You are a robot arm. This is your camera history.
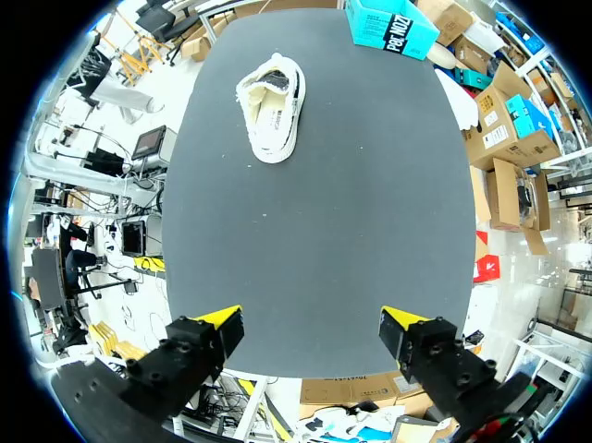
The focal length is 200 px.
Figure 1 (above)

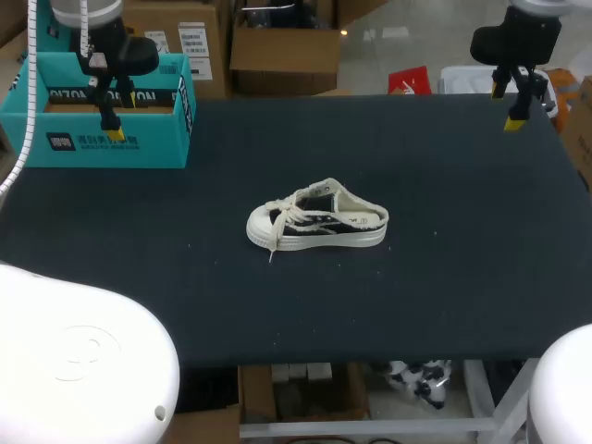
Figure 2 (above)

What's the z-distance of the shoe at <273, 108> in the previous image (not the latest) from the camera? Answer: 30.7 cm
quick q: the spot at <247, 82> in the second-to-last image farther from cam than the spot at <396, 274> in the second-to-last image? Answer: No
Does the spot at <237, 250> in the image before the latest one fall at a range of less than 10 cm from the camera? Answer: No
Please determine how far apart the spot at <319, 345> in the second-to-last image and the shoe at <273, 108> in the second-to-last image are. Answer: 46.0 cm
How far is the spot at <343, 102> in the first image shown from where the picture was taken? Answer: 32.9 cm
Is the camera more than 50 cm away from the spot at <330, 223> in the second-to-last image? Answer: No
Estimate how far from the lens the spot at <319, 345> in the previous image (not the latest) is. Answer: 32.7 cm
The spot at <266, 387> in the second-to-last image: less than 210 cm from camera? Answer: Yes
